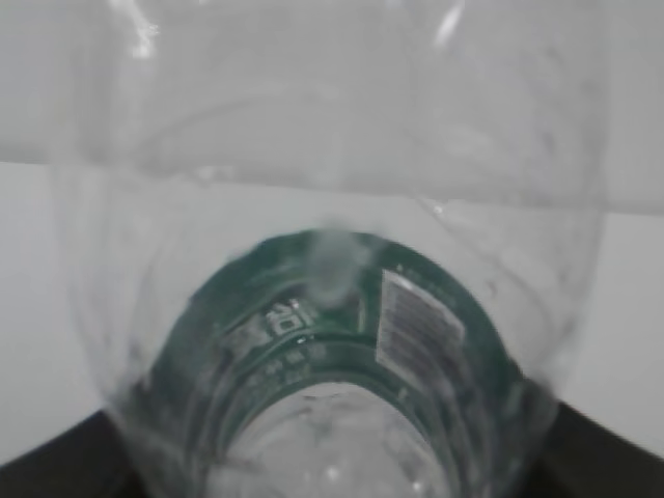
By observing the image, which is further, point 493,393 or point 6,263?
point 6,263

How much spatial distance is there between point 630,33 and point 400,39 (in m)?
0.150

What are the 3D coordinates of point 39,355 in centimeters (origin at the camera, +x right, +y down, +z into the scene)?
(-14.5, 6.2, 25.3)

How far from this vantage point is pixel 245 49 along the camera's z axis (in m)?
0.363

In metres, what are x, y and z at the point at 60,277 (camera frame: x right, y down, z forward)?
(-0.158, 0.027, 0.295)

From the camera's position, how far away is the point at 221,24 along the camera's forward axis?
0.357 metres

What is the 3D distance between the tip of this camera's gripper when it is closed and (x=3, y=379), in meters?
0.200

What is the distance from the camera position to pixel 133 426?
3.00 inches

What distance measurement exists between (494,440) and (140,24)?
368 mm

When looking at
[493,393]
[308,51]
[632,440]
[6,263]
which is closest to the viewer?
[493,393]

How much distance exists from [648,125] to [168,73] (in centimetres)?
35.4

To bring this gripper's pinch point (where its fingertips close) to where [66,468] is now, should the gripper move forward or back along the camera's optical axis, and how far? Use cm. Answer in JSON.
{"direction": "back", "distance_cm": 5.7}

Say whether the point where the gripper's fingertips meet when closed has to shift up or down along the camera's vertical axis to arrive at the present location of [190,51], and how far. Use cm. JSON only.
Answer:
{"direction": "up", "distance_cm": 15.4}

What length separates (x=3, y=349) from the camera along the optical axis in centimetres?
25.4

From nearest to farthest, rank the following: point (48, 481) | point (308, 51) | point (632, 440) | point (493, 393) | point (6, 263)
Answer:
point (48, 481), point (493, 393), point (632, 440), point (6, 263), point (308, 51)

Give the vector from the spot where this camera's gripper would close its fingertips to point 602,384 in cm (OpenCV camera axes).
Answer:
(13.7, 5.3, 13.9)

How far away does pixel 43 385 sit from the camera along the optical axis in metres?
0.239

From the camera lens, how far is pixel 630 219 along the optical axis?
380 mm

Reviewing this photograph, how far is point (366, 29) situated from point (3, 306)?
0.279 metres

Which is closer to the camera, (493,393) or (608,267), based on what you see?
(493,393)

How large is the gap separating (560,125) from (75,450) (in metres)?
0.384

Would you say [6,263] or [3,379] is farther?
[6,263]

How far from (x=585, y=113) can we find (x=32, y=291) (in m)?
0.381

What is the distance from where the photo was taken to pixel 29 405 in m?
0.231

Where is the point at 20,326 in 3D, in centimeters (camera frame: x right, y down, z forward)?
(-16.3, 5.0, 26.6)

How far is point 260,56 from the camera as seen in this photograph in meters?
0.364

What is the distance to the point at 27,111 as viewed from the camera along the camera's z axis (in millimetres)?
393
